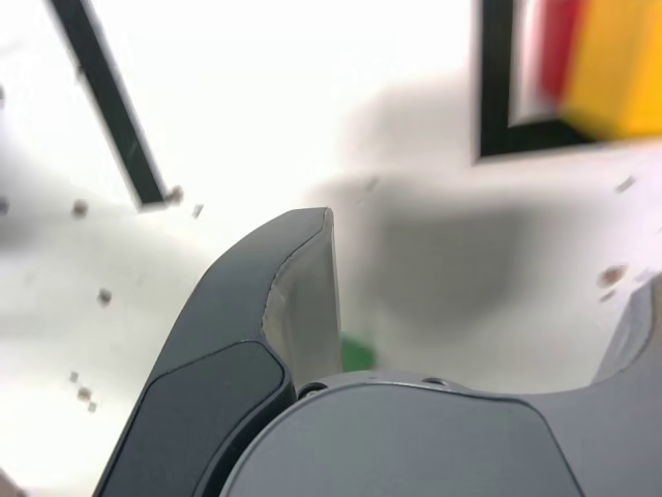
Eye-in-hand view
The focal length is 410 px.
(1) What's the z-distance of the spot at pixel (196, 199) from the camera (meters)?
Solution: 0.230 m
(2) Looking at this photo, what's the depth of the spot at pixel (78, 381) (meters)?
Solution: 0.330 m
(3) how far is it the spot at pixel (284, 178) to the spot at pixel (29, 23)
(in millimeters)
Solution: 141 mm
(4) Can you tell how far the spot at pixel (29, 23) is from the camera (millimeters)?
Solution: 192 mm
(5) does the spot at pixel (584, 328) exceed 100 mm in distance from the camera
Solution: yep
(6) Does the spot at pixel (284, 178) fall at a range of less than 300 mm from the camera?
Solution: yep
